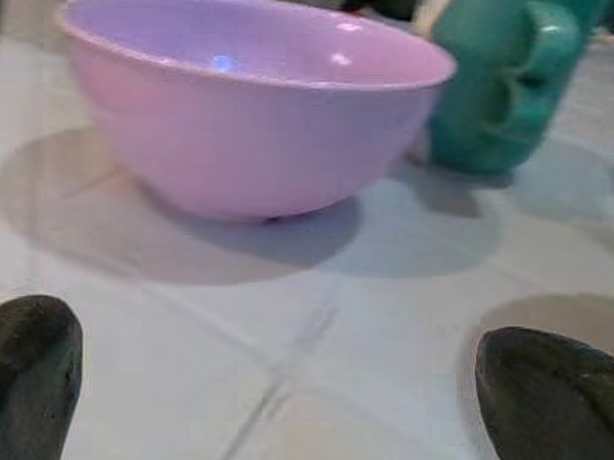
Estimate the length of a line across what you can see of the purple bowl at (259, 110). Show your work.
True size ~ 11.5 cm
Endpoints: (79, 85), (416, 133)
Size in the image = sqrt((416 - 79)**2 + (133 - 85)**2) = 340 px
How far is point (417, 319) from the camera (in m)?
0.20
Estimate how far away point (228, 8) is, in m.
0.28
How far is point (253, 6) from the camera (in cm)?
28.7
